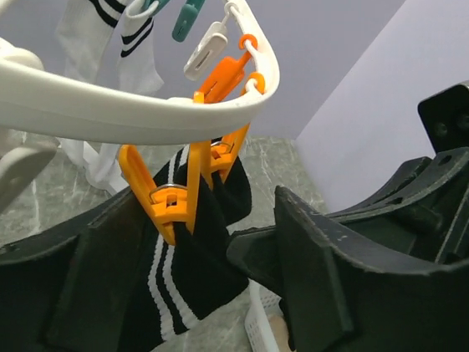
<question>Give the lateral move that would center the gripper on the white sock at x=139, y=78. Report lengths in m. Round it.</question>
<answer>0.10 meters to the left</answer>
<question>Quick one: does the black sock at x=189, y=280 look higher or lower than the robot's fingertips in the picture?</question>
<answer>lower</answer>
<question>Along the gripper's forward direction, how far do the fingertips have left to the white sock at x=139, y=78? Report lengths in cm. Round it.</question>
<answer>about 23 centimeters</answer>
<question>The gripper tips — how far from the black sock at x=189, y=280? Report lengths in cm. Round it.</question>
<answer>about 5 centimeters</answer>
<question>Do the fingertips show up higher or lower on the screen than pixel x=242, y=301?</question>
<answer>higher</answer>
